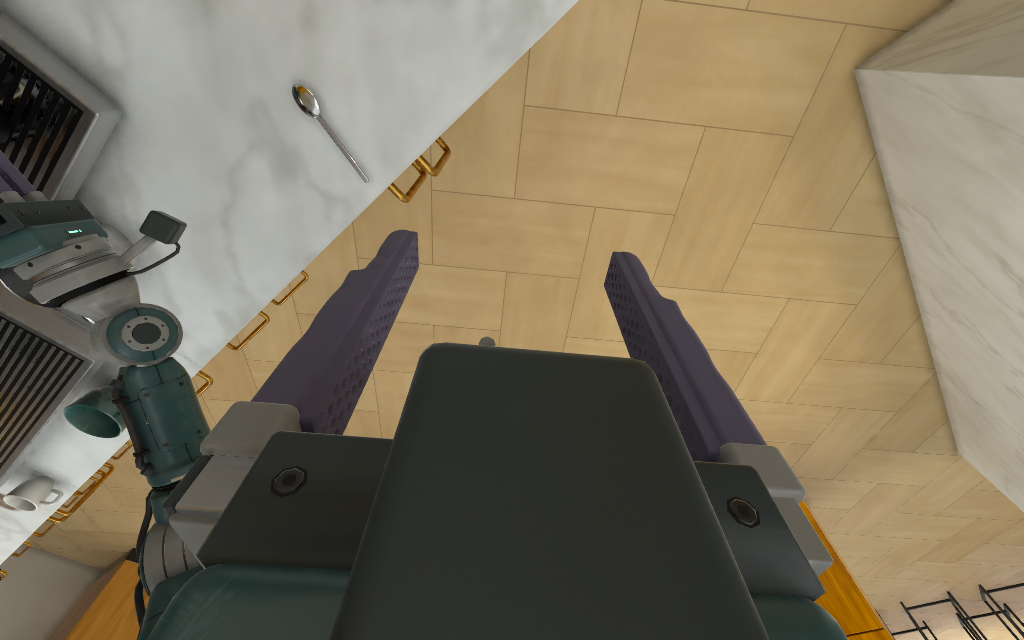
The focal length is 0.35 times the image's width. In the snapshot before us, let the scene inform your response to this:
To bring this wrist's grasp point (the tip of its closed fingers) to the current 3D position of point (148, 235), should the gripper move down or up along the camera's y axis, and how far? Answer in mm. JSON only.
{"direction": "up", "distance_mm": 51}

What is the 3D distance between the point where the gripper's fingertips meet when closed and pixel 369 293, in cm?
6.9

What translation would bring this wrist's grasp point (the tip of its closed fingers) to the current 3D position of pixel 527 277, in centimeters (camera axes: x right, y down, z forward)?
(6.3, -14.9, 143.3)

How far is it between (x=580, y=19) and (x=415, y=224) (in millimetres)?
834

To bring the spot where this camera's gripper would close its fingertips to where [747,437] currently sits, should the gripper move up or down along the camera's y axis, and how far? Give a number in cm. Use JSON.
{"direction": "down", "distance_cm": 5.2}

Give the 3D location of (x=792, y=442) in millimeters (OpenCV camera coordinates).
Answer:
(1566, 684, 2173)

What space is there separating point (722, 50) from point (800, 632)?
151.5 cm

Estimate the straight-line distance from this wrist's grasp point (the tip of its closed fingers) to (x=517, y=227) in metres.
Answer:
1.351

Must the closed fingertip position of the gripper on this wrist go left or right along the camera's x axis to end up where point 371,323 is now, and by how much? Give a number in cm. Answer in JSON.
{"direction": "left", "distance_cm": 4.0}

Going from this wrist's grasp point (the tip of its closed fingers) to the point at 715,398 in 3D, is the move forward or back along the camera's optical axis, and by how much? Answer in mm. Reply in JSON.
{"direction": "back", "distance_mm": 73}

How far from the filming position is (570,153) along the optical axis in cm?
132.7

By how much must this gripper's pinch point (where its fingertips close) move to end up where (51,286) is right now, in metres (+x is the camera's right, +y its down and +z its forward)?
(-0.385, -0.002, 0.158)

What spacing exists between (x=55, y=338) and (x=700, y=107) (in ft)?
5.325

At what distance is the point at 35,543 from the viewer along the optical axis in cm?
291.8

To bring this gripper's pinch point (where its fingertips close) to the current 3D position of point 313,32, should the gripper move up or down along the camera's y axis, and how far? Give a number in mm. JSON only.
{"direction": "up", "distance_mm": 283}

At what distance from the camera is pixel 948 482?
2.370 meters

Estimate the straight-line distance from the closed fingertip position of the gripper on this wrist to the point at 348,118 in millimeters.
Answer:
416

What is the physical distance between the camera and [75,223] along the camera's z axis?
351 mm

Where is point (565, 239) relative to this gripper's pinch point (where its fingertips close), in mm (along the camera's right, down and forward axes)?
(206, -285, 1337)

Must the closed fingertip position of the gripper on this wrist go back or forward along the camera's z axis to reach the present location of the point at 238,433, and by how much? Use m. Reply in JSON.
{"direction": "back", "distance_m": 0.097}
